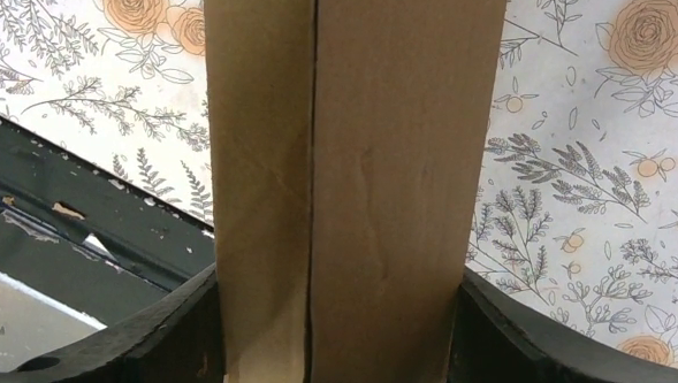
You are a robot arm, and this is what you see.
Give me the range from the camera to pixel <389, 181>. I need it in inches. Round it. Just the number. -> 4
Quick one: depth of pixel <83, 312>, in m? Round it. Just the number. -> 0.38
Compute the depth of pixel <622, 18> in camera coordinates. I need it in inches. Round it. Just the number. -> 10
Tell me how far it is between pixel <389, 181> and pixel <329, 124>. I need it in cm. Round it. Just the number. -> 2
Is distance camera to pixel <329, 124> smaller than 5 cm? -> no
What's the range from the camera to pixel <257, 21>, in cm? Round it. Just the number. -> 9
